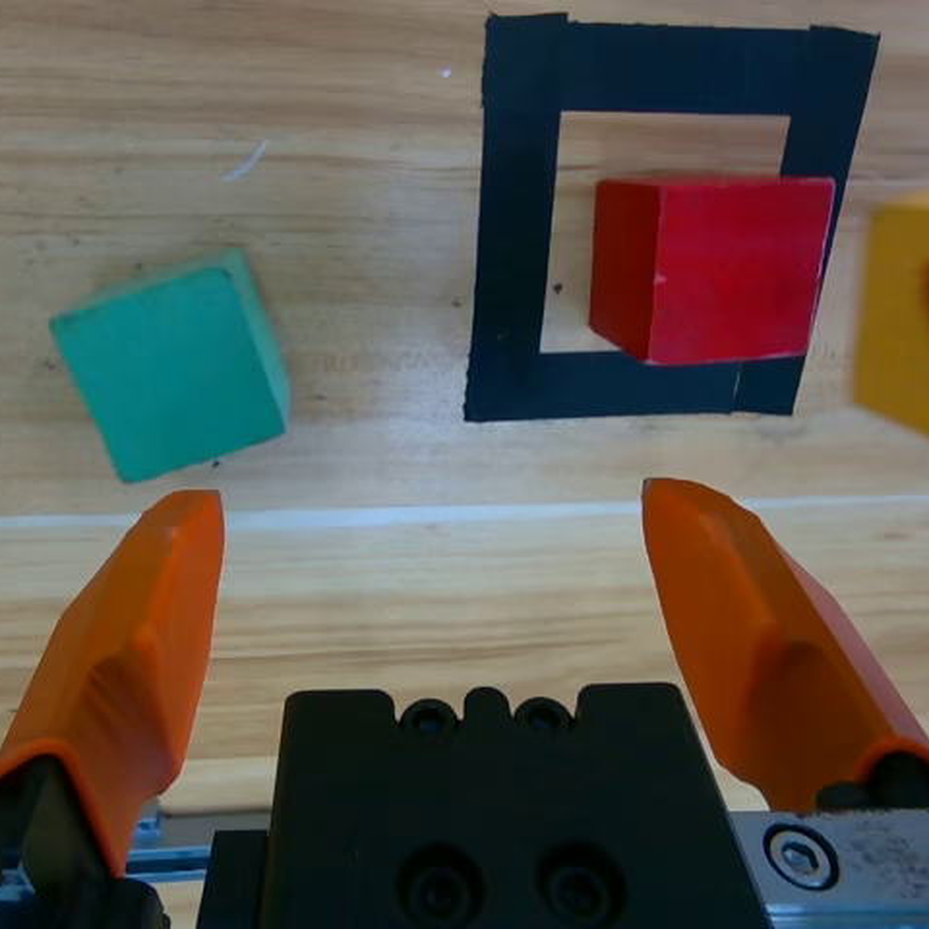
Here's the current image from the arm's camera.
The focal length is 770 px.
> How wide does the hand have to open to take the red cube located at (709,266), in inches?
2.1 in.
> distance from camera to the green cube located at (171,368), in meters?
0.165 m.
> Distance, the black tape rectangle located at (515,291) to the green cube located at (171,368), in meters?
0.096 m.
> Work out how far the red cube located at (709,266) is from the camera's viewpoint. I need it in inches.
6.6 in.
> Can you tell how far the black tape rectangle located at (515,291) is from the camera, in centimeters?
20.8 cm.
